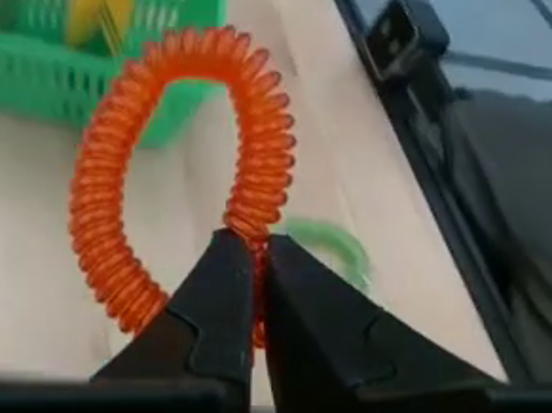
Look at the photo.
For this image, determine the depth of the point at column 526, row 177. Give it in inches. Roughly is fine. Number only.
26

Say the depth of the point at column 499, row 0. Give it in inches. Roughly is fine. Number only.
99

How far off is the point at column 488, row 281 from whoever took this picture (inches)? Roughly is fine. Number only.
14

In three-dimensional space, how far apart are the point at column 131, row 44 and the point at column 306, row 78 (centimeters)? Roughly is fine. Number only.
12

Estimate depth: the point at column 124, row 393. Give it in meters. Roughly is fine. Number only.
0.03

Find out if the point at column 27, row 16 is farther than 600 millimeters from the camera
no

